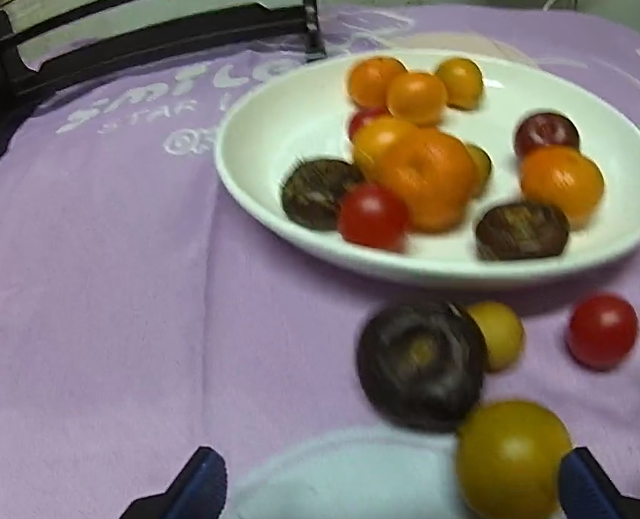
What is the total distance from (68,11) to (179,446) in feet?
1.461

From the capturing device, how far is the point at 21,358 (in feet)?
0.631

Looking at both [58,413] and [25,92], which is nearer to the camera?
[58,413]

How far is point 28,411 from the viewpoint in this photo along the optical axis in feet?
0.559

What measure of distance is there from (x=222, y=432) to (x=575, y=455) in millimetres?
118

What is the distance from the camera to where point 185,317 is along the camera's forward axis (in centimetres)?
19.9

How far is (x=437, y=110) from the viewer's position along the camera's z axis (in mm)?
286

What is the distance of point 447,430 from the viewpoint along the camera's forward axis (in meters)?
0.144

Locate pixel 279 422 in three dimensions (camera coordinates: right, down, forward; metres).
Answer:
(-0.015, 0.057, 0.159)

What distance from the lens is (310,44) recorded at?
1.289 feet

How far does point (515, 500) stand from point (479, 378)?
0.042m

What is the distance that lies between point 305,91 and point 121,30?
2.932 ft

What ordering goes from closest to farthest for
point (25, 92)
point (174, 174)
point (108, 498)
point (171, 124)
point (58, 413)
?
point (108, 498), point (58, 413), point (174, 174), point (171, 124), point (25, 92)

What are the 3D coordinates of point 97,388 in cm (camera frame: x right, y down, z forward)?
(-9.6, 5.0, 17.7)

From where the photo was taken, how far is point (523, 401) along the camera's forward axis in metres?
0.121

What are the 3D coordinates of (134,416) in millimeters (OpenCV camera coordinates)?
(-74, 58, 166)

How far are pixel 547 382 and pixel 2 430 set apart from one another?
233 millimetres

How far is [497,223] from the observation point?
0.612ft

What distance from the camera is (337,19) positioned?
0.504 meters

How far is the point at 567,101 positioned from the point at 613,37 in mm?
277

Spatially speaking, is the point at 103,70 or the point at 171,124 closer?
the point at 171,124

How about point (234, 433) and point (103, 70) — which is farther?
point (103, 70)

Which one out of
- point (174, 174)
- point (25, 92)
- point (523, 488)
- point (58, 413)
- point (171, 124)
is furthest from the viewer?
point (25, 92)
